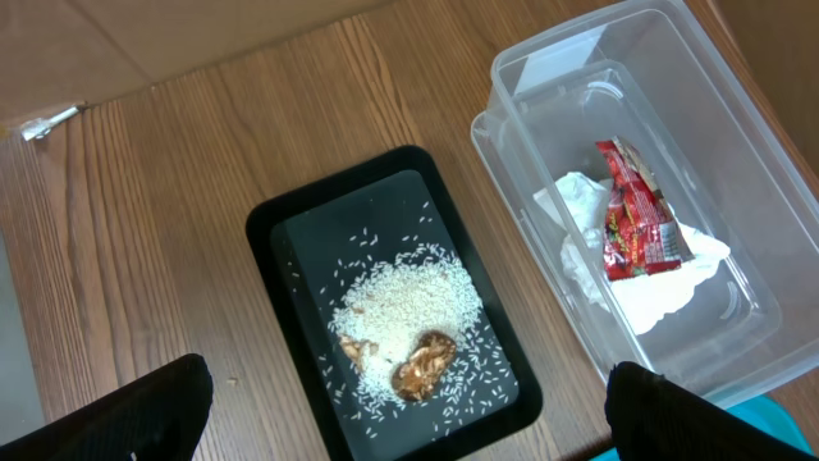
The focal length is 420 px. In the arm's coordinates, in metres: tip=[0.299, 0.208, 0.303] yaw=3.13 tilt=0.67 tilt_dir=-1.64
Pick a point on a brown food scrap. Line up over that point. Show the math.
Brown food scrap: at (419, 373)
Going straight down, the gripper lands at: (394, 337)
Offset right in the picture ≈ 0.022 m
Offset up in the picture ≈ -0.032 m
Picture right, in the arm's axes = (cos(yaw), sin(yaw)) = (cos(3.13), sin(3.13)) = (-1.000, 0.012)
Picture up, in the arm's axes = (-sin(yaw), cos(yaw)) = (-0.012, -1.000)
Move = offset right · picture right + offset up · picture up = 0.022 · (-1.000, 0.012) + (-0.032) · (-0.012, -1.000) = (-0.022, 0.032) m
New position = tip + move = (0.299, 0.208) + (-0.022, 0.032) = (0.277, 0.240) m
Distance to move = √((-0.022)² + 0.032²) = 0.039 m
Already lined up (within 0.02 m)? 0.039 ≥ 0.02, so no
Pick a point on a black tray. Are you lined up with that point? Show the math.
Black tray: at (379, 196)
Going straight down, the gripper lands at: (394, 337)
Offset right in the picture ≈ -0.018 m
Offset up in the picture ≈ 0.138 m
Picture right, in the arm's axes = (cos(yaw), sin(yaw)) = (cos(3.13), sin(3.13)) = (-1.000, 0.012)
Picture up, in the arm's axes = (-sin(yaw), cos(yaw)) = (-0.012, -1.000)
Move = offset right · picture right + offset up · picture up = -0.018 · (-1.000, 0.012) + 0.138 · (-0.012, -1.000) = (0.016, -0.138) m
New position = tip + move = (0.299, 0.208) + (0.016, -0.138) = (0.315, 0.070) m
Distance to move = √(0.016² + (-0.138)²) = 0.139 m
Lined up (within 0.02 m)? 0.139 ≥ 0.02, so no
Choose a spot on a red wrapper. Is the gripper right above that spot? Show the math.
Red wrapper: at (644, 243)
Going straight down, the gripper lands at: (394, 337)
Offset right in the picture ≈ 0.215 m
Offset up in the picture ≈ 0.080 m
Picture right, in the arm's axes = (cos(yaw), sin(yaw)) = (cos(3.13), sin(3.13)) = (-1.000, 0.012)
Picture up, in the arm's axes = (-sin(yaw), cos(yaw)) = (-0.012, -1.000)
Move = offset right · picture right + offset up · picture up = 0.215 · (-1.000, 0.012) + 0.080 · (-0.012, -1.000) = (-0.216, -0.077) m
New position = tip + move = (0.299, 0.208) + (-0.216, -0.077) = (0.083, 0.131) m
Distance to move = √((-0.216)² + (-0.077)²) = 0.229 m
Lined up (within 0.02 m)? 0.229 ≥ 0.02, so no
